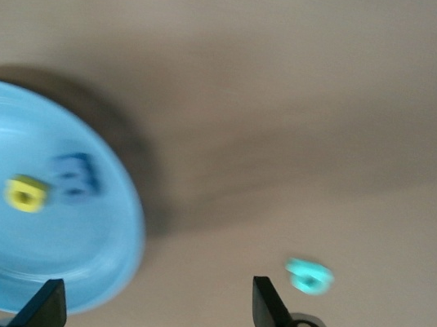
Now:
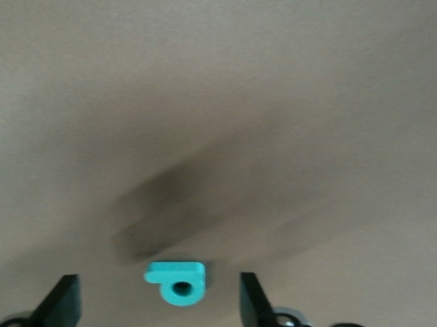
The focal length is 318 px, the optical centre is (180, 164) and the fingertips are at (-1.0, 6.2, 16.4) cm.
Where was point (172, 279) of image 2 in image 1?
[305, 273]
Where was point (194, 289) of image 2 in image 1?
[318, 284]
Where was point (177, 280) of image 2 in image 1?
[309, 275]
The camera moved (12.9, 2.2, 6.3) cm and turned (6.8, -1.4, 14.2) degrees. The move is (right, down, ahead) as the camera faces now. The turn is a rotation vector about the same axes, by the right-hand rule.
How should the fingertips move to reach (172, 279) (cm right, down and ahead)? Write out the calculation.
In image 1: (305, 273)
Lens distortion: small
Without the rotation = (305, 273) rotated by (-6.8, 1.4, -14.2) degrees = (349, 281)
Shift in x = 349 - 172 = 177 px
Pixels from centre = 349 - 180 = 169 px
Depth = (focal length * move right - pixels from centre * move ahead) / shift = (318 * 12.9 - 169 * 6.3) / 177 = (4102.2 - 1064.7) / 177 = 3037.5 / 177 = 17.2 cm
Right of the camera = (x - centre x) * depth / focal length = (172 - 180) * 17.2 / 318 = -0.4 cm
Down from the camera = (y - centre y) * depth / focal length = (279 - 164) * 17.2 / 318 = 6.2 cm
From the fingertips = (right, down, depth) - fingertips = (-0.4, 6.2, 17.2) - (-1.0, 6.2, 16.4) = (0.6, 0.0, 0.8) cm
If I closed now, would that point be between the fingertips? maybe
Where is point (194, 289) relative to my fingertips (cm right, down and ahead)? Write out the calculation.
In image 1: (318, 284)
Lens distortion: small
Without the rotation = (318, 284) rotated by (-6.8, 1.4, -14.2) degrees = (366, 289)
Shift in x = 366 - 194 = 172 px
Pixels from centre = 366 - 180 = 186 px
Depth = (focal length * move right - pixels from centre * move ahead) / shift = (318 * 12.9 - 186 * 6.3) / 172 = (4102.2 - 1171.8) / 172 = 2930.4 / 172 = 17.0 cm
Right of the camera = (x - centre x) * depth / focal length = (194 - 180) * 17.0 / 318 = 0.7 cm
Down from the camera = (y - centre y) * depth / focal length = (289 - 164) * 17.0 / 318 = 6.7 cm
From the fingertips = (right, down, depth) - fingertips = (0.7, 6.7, 17.0) - (-1.0, 6.2, 16.4) = (1.7, 0.5, 0.6) cm
If I closed now, would that point be between the fingertips? maybe
